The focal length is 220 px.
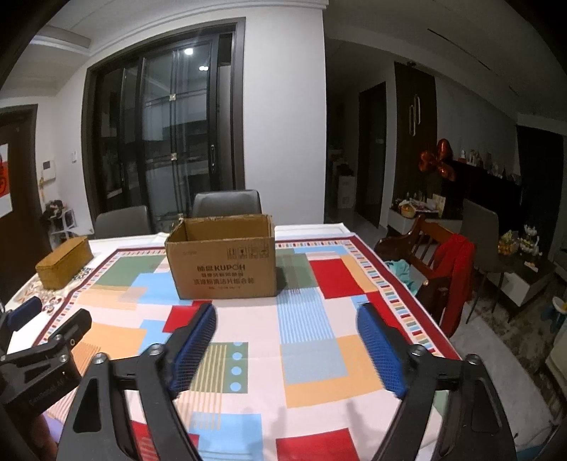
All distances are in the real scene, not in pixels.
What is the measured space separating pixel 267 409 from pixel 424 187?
9.656 feet

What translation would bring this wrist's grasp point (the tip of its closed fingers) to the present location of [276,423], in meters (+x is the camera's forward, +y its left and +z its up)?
(0.092, 0.015, -0.206)

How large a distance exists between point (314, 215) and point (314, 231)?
0.84 meters

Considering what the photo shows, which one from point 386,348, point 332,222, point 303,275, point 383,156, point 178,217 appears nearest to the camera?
point 386,348

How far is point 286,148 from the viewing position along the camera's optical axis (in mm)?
1444

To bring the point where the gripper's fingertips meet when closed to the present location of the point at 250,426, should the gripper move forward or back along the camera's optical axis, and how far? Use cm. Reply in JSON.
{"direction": "forward", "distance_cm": 8.6}

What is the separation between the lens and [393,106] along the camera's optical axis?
2042 millimetres

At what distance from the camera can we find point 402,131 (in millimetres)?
2081

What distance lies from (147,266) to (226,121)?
1277 mm

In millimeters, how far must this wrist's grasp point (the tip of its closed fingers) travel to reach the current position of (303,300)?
351

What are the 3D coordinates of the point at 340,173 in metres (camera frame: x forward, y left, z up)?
(3.557, -0.915, 1.215)

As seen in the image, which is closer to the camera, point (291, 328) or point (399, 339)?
point (399, 339)

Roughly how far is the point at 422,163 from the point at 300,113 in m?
1.76

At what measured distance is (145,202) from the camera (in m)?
1.57

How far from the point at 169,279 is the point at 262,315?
30.0 cm

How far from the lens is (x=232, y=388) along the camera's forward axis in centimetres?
27.3

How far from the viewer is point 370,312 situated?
0.341ft

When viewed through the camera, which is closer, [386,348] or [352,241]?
[386,348]

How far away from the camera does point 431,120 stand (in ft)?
6.53

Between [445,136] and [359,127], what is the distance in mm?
1434

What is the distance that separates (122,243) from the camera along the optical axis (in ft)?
2.54

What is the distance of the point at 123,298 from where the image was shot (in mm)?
442

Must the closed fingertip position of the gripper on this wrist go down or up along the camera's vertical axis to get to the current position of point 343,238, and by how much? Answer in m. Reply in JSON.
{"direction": "up", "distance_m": 0.057}

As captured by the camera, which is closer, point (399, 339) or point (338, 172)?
point (399, 339)

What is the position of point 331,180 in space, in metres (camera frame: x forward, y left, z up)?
(3.593, -0.765, 1.088)

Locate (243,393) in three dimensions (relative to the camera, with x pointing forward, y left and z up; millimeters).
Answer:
(265, 64, -222)

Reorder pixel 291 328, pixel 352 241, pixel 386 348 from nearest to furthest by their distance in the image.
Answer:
pixel 386 348 → pixel 291 328 → pixel 352 241
